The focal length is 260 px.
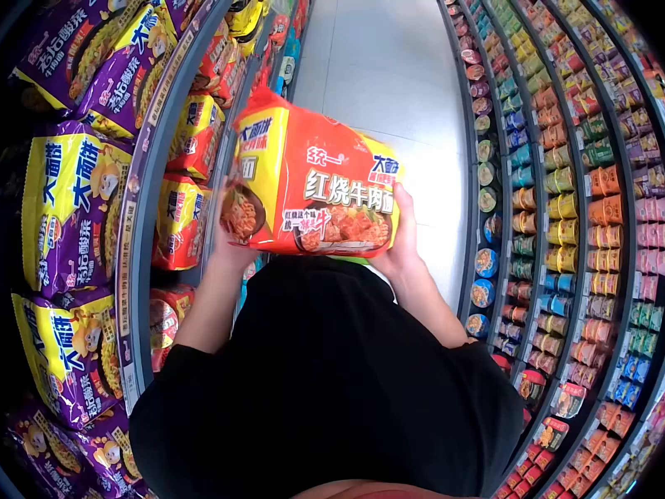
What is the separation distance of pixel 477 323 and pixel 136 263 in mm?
1815

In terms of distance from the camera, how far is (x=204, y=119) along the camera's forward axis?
50.3 cm

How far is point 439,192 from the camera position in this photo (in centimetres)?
199.3

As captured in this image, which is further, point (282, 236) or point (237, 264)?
point (237, 264)

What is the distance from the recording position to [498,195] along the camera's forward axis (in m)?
1.47

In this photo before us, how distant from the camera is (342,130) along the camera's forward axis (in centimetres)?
24.6

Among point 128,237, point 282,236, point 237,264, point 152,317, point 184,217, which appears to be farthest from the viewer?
point 184,217

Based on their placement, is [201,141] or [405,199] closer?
[405,199]

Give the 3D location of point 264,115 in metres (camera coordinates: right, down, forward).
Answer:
(-0.059, -0.121, 0.201)

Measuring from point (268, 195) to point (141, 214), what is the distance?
244 millimetres

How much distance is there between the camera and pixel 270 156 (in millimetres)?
201

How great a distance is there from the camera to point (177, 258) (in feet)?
1.64

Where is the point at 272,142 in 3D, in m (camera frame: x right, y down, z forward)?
(-0.049, -0.091, 0.199)

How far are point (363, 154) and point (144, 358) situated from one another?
441mm

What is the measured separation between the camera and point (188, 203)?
0.50m

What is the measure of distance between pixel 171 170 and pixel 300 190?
18.49 inches

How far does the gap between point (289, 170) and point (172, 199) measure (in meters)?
0.42

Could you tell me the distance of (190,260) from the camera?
1.787 feet

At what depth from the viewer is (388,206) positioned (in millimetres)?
313

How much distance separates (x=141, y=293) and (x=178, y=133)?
40.6cm

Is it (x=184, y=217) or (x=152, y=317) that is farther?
(x=184, y=217)

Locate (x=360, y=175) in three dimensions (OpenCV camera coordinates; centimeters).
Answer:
(3.1, -8.1, 27.0)

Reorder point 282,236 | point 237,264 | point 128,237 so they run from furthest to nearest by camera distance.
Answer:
point 237,264 > point 128,237 > point 282,236
